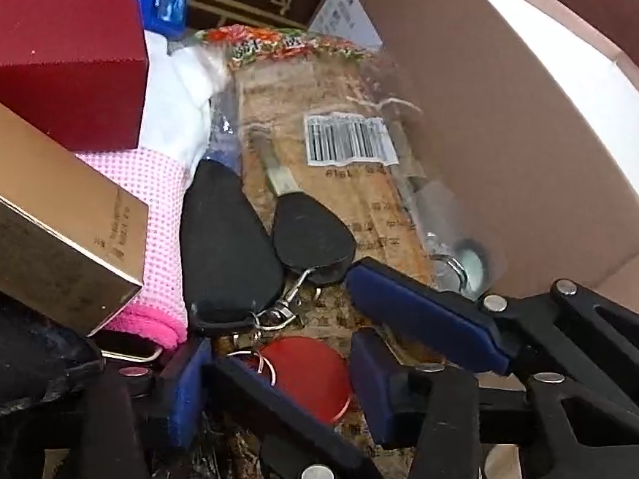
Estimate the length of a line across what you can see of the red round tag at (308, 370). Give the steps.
Physical size ≈ 2.9 cm
Opposite edges: (272, 340), (349, 405)
Size in the image = √((349 − 272)² + (405 − 340)²) = 101 px
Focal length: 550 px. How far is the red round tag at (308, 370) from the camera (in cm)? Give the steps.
Distance = focal length × physical size ÷ size in the image = 550 × 2.9 ÷ 101 = 15.8 cm
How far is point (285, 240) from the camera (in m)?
0.178
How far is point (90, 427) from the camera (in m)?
0.077
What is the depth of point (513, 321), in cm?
14.2
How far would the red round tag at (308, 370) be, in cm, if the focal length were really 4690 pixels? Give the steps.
Distance = focal length × physical size ÷ size in the image = 4690 × 2.9 ÷ 101 = 134.7 cm
